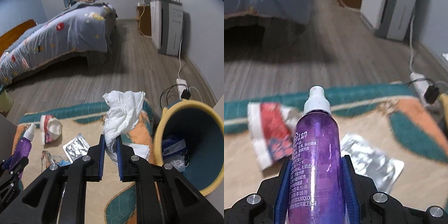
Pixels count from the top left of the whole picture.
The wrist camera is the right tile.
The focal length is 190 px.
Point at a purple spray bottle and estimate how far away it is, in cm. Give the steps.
Position in the image: (317, 159)
Endpoints: (291, 165), (341, 166)
Size in pixels = √((341 − 291)² + (166 − 165)²) = 50 px
Physical size ≈ 2.9 cm
Depth = focal length × physical size / size in pixels = 190 × 2.9 / 50 = 11.0 cm
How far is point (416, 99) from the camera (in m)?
0.338
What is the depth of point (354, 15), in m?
1.391
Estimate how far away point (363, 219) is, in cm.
6.7
